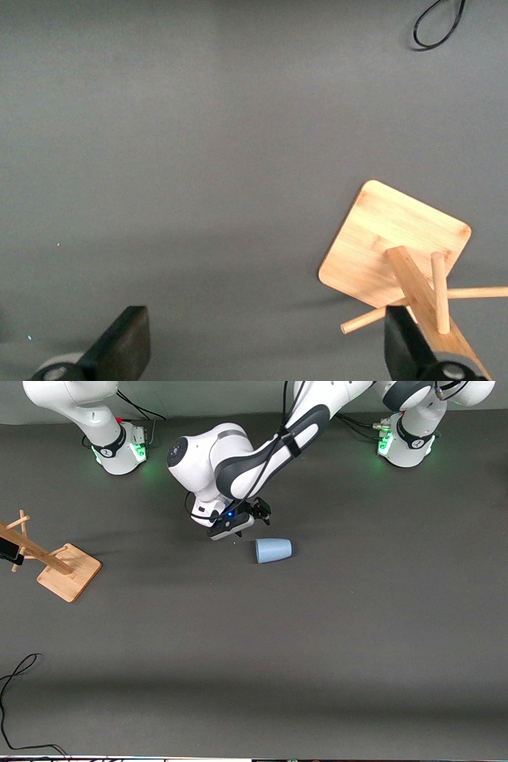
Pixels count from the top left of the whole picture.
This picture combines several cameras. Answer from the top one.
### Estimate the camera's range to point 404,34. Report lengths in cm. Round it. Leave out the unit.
49

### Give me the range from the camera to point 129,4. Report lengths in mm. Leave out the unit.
531

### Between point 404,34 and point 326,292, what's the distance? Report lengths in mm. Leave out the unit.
366

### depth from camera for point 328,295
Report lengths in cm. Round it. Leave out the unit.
57

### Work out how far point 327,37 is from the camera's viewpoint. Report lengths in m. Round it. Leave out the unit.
0.51

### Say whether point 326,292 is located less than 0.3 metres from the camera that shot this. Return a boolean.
False

